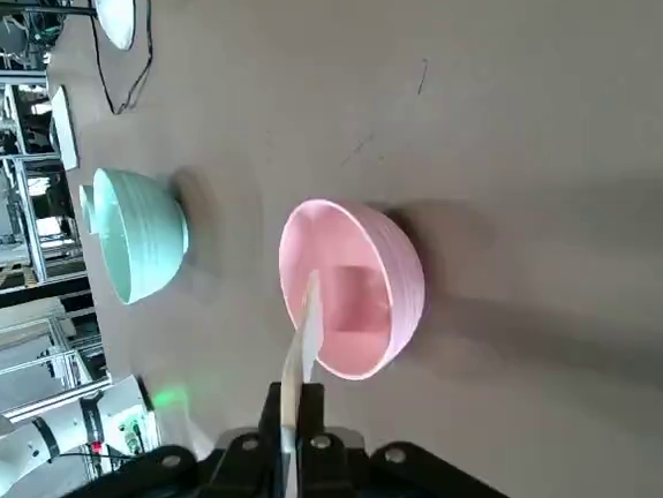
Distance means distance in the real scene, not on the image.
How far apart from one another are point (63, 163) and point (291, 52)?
1450 mm

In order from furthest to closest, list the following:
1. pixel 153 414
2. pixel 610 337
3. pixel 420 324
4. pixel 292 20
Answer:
pixel 153 414 > pixel 292 20 > pixel 420 324 > pixel 610 337

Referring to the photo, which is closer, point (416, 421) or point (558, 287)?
point (558, 287)

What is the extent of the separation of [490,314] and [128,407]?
1111 millimetres

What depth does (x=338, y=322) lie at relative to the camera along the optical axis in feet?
1.096

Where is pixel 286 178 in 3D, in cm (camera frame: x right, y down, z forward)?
(-4.2, -6.6, 41.5)

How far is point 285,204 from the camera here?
0.425 meters

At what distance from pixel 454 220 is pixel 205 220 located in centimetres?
41.0

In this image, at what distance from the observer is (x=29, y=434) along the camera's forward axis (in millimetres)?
1010

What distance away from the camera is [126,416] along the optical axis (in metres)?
1.113

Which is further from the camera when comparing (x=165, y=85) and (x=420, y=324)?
(x=165, y=85)

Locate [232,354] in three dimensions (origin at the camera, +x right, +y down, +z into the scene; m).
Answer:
(-0.137, 0.146, 0.615)

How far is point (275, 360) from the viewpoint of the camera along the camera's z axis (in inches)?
20.05

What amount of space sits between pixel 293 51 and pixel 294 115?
0.171 ft

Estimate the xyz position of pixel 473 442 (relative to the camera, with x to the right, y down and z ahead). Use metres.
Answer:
(0.093, 0.127, 0.294)

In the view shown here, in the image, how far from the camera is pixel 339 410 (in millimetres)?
418

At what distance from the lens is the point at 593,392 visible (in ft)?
0.737

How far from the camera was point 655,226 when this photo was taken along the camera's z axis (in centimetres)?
19.0

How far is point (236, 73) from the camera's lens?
451mm

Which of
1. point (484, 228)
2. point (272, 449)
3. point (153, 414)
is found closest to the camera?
point (272, 449)

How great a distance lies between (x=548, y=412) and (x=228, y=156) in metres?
0.399

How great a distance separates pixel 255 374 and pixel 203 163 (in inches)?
10.83
